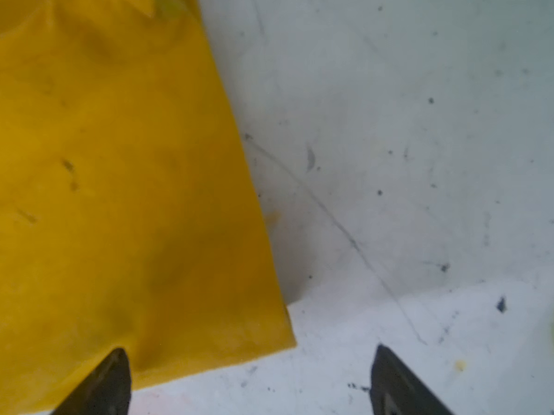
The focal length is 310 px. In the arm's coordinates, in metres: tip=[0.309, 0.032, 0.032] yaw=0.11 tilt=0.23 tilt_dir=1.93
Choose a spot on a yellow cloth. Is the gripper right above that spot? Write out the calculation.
Yellow cloth: at (36, 217)
Going straight down, the gripper lands at: (247, 350)
Gap right in the image: about -0.070 m
Gap up in the image: about 0.037 m
Image right, in the arm's axes = (cos(yaw), sin(yaw)) = (cos(0.11), sin(0.11)) = (0.994, 0.110)
Image up, in the arm's axes = (-sin(yaw), cos(yaw)) = (-0.110, 0.994)
Move = gap right * image right + gap up * image up = -0.070 * (0.994, 0.110) + 0.037 * (-0.110, 0.994) = (-0.074, 0.029) m
Goal = tip + move = (0.309, 0.032) + (-0.074, 0.029) = (0.235, 0.061) m
Length of the move = sqrt((-0.074)^2 + 0.029^2) = 0.079 m
Lined up (within 0.02 m)? 0.079 >= 0.02, so no
